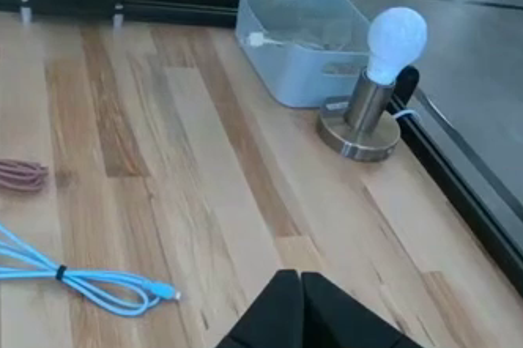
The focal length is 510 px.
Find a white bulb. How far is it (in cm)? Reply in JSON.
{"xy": [399, 33], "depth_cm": 50.4}
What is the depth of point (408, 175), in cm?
57.9
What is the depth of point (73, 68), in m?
0.560
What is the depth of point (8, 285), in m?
0.360
